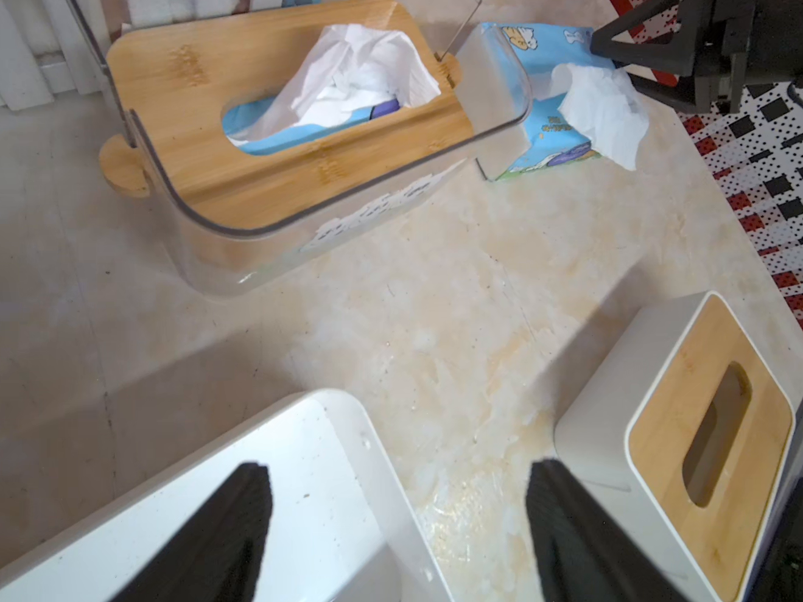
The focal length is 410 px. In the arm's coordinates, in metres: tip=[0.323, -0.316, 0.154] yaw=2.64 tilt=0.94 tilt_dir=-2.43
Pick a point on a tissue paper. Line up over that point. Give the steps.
Tissue paper: pixel (363, 69)
Where the gripper would land: (283, 457)
Gap right in the image ≈ 0.005 m
Gap up in the image ≈ 0.161 m
Image right, in the arm's axes = (cos(yaw), sin(yaw)) = (cos(2.64), sin(2.64)) = (-0.877, 0.481)
Image up, in the arm's axes = (-sin(yaw), cos(yaw)) = (-0.481, -0.877)
Move = gap right × image right + gap up × image up = 0.005 × (-0.877, 0.481) + 0.161 × (-0.481, -0.877) = (-0.082, -0.139) m
New position = tip + move = (0.323, -0.316) + (-0.082, -0.139) = (0.241, -0.455) m
Length of the move = √((-0.082)² + (-0.139)²) = 0.161 m
Lined up before the move (within 0.02 m)? 0.161 ≥ 0.02, so no
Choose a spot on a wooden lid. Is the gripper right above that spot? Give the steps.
Wooden lid: pixel (192, 69)
Where the gripper would land: (283, 457)
Gap right in the image ≈ -0.068 m
Gap up in the image ≈ 0.152 m
Image right, in the arm's axes = (cos(yaw), sin(yaw)) = (cos(2.64), sin(2.64)) = (-0.877, 0.481)
Image up, in the arm's axes = (-sin(yaw), cos(yaw)) = (-0.481, -0.877)
Move = gap right × image right + gap up × image up = -0.068 × (-0.877, 0.481) + 0.152 × (-0.481, -0.877) = (-0.013, -0.166) m
New position = tip + move = (0.323, -0.316) + (-0.013, -0.166) = (0.310, -0.482) m
Length of the move = √((-0.013)² + (-0.166)²) = 0.167 m
Lined up (within 0.02 m)? 0.167 ≥ 0.02, so no
